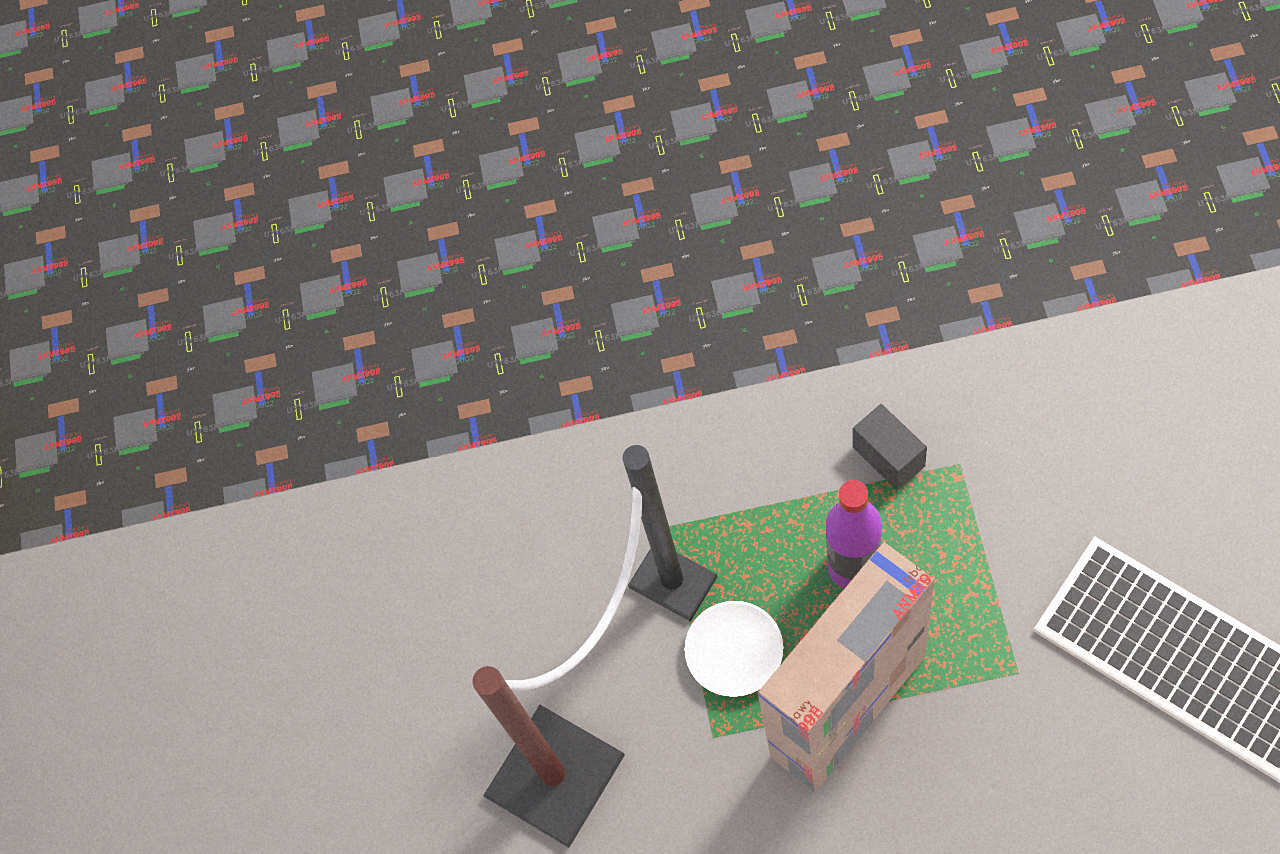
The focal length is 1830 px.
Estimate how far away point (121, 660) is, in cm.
214.9
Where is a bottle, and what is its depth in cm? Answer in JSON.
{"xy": [851, 532], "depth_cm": 193.5}
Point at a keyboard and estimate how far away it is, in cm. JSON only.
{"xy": [1171, 652], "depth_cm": 200.0}
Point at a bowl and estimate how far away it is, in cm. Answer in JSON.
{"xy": [733, 648], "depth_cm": 206.8}
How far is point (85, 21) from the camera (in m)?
3.55
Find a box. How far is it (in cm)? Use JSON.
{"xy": [889, 446], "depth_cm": 208.2}
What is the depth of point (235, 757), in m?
2.09
